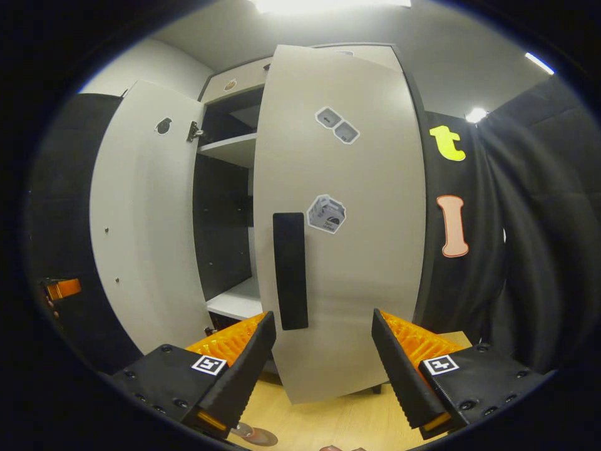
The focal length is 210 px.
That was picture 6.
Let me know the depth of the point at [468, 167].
About 67.0 cm
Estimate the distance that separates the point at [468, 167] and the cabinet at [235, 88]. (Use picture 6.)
About 101.3 cm
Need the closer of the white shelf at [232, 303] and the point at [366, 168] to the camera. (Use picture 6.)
The point at [366, 168]
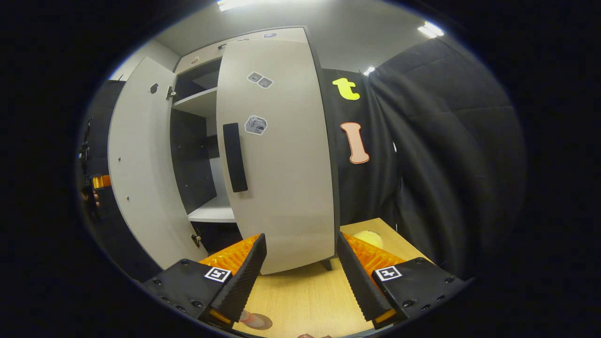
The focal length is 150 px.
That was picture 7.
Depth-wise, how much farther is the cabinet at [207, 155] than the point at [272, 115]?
About 25.2 cm
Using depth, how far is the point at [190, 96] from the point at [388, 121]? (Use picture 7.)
About 108.1 cm
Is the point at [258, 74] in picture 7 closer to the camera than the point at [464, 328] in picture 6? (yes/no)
Yes
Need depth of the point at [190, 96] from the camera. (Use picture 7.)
About 30.8 cm
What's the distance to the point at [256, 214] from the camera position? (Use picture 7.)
About 31.2 cm
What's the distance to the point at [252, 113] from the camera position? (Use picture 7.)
About 28.1 cm
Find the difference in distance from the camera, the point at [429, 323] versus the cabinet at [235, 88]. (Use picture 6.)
About 30.5 cm
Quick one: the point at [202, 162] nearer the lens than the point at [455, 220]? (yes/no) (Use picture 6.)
Yes
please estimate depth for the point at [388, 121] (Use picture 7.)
About 83.8 cm
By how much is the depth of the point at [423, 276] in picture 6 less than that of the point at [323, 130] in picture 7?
7.2 cm
